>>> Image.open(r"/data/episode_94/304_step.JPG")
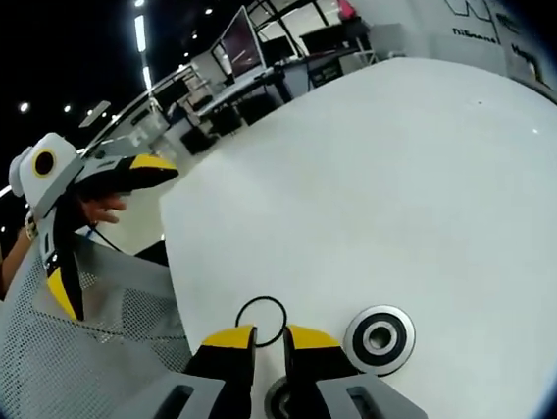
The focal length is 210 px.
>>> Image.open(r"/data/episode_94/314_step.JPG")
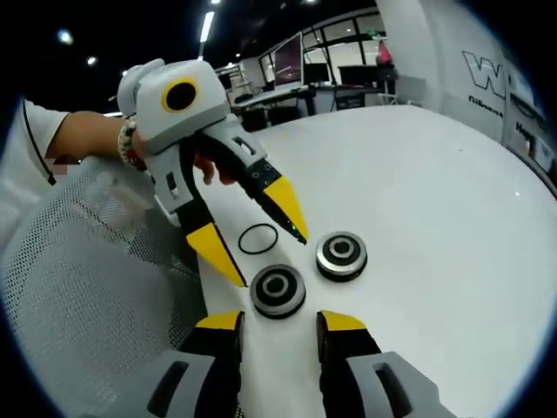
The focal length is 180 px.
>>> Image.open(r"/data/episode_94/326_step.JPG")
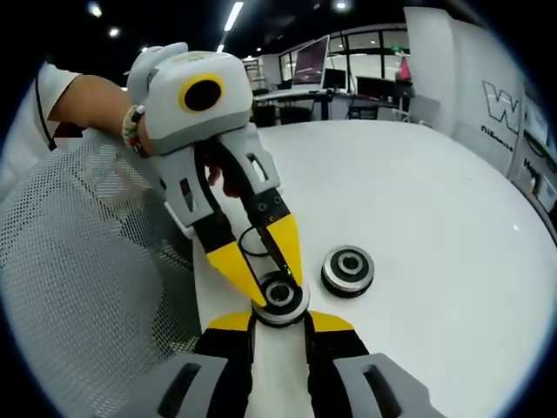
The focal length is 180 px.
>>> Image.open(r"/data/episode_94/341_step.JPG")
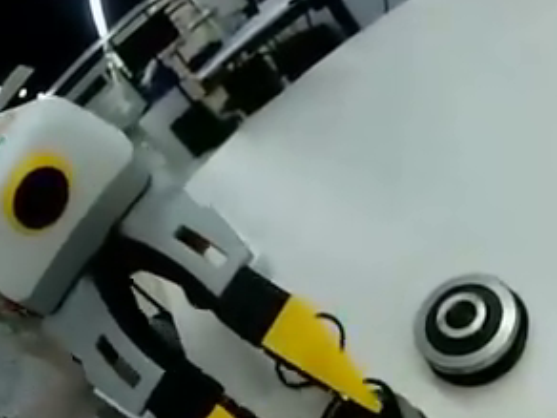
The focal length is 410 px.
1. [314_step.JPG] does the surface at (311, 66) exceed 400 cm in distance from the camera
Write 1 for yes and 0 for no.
0
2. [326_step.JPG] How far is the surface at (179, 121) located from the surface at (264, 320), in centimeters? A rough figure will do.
14
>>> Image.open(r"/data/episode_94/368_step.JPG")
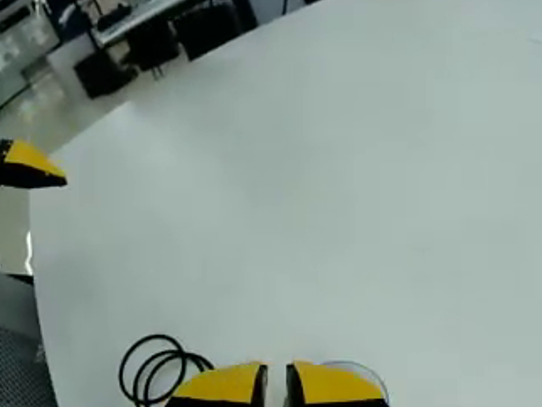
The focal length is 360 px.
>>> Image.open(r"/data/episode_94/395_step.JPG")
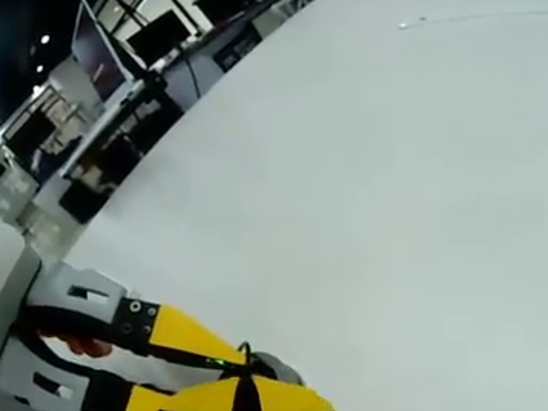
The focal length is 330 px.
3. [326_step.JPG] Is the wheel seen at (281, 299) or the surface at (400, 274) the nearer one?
wheel seen at (281, 299)
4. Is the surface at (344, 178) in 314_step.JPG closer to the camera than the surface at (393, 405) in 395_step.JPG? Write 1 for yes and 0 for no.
0
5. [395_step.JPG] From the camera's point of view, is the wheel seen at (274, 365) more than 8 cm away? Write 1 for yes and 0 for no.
1
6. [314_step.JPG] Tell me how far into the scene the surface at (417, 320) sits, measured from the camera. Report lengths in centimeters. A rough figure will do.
10
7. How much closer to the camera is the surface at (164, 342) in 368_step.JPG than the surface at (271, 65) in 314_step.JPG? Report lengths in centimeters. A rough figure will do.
364
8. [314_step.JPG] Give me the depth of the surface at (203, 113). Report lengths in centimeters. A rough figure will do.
12
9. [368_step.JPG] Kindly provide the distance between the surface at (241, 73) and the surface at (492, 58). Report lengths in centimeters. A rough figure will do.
31
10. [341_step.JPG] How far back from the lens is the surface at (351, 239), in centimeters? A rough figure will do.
24
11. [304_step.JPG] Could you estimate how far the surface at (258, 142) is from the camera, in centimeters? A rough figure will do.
41
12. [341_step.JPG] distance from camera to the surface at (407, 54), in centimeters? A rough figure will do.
42
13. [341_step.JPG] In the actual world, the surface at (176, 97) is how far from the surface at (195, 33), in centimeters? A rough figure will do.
110
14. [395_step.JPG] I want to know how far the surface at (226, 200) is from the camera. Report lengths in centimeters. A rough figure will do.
30
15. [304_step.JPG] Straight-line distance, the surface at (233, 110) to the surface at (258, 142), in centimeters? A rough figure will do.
314
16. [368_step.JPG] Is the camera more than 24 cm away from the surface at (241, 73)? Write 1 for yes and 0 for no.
1
